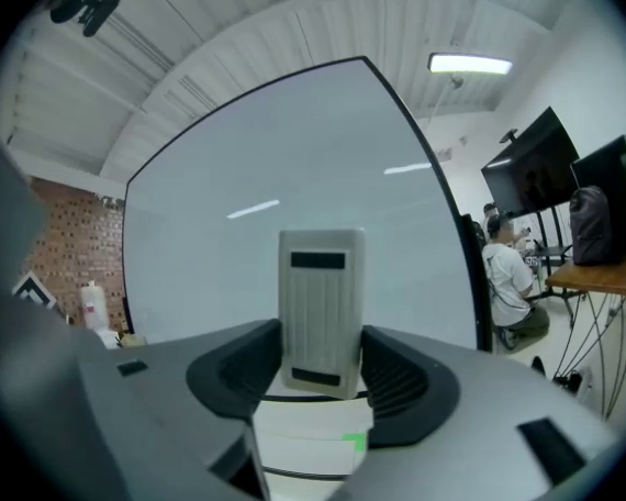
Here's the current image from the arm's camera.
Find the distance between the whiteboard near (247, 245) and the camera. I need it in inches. 14.0
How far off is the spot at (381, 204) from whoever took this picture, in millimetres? 297
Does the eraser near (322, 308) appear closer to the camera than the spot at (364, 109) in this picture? yep
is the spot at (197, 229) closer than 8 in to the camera nope
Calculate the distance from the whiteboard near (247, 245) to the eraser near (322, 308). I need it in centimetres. 30.7
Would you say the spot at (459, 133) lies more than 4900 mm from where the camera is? nope
